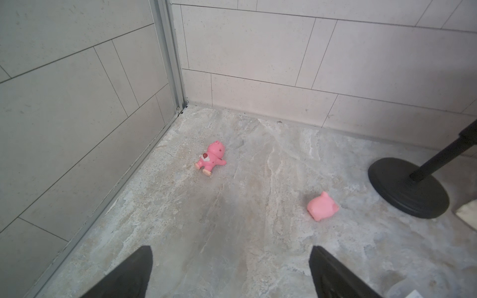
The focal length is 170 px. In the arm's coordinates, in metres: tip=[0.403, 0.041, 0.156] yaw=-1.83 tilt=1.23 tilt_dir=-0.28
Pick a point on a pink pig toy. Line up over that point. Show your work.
Pink pig toy: at (211, 158)
Going straight down, the gripper lands at: (226, 291)
Error right in the picture: about -0.032 m
Error up in the picture: about 0.179 m
Picture right, in the arm's axes = (cos(yaw), sin(yaw)) = (cos(-1.83), sin(-1.83)) = (-0.256, -0.967)
Picture up, in the arm's axes = (-sin(yaw), cos(yaw)) = (0.967, -0.256)
Move = error right * picture right + error up * picture up = -0.032 * (-0.256, -0.967) + 0.179 * (0.967, -0.256) = (0.181, -0.015) m
New position = tip + move = (0.403, 0.041) + (0.181, -0.015) = (0.584, 0.026) m
Distance to move = sqrt(0.181^2 + (-0.015)^2) = 0.182 m
Lined up before the move (within 0.02 m)? 0.182 >= 0.02, so no
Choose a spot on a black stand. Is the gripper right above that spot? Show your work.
Black stand: at (405, 183)
Going straight down, the gripper lands at: (226, 291)
Error right in the picture: about 0.307 m
Error up in the picture: about 0.137 m
Picture right, in the arm's axes = (cos(yaw), sin(yaw)) = (cos(-1.83), sin(-1.83)) = (-0.256, -0.967)
Picture up, in the arm's axes = (-sin(yaw), cos(yaw)) = (0.967, -0.256)
Move = error right * picture right + error up * picture up = 0.307 * (-0.256, -0.967) + 0.137 * (0.967, -0.256) = (0.054, -0.332) m
New position = tip + move = (0.403, 0.041) + (0.054, -0.332) = (0.457, -0.291) m
Distance to move = sqrt(0.054^2 + (-0.332)^2) = 0.336 m
Lined up (within 0.02 m)? 0.336 >= 0.02, so no
